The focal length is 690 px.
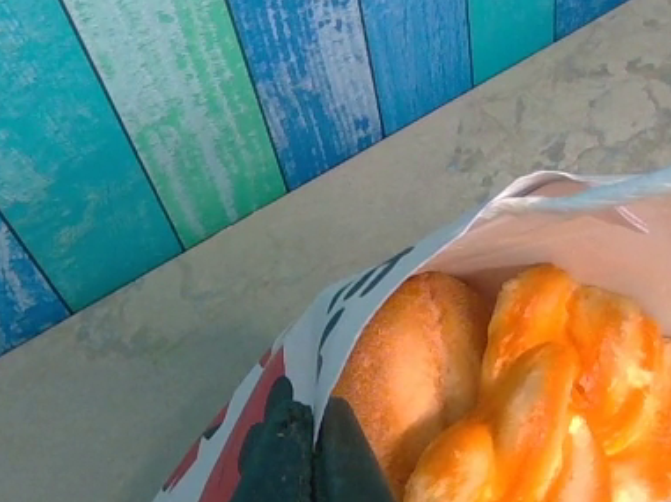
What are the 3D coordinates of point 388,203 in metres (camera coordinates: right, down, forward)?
(0.038, -0.035, 0.505)

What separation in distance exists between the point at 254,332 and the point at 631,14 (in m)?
0.43

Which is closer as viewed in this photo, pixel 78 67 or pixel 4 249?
pixel 78 67

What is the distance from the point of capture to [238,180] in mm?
521

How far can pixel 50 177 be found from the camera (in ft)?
1.43

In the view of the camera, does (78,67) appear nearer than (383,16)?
Yes

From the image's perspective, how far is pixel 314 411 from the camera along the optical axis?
0.293 feet

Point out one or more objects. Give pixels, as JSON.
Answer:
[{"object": "glossy knotted twist", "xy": [569, 409]}]

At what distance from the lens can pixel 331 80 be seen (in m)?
0.51

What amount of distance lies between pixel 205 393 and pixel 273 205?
0.16 metres

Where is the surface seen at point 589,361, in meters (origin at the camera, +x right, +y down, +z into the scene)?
(0.057, 0.025, 0.160)

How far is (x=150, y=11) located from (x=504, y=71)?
308 millimetres

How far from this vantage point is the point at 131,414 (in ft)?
1.40

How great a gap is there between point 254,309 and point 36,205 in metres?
0.16

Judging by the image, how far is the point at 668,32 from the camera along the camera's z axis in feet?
1.89

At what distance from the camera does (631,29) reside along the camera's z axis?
58.8 centimetres

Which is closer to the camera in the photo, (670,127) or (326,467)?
(326,467)

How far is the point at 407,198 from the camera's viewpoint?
0.51 meters
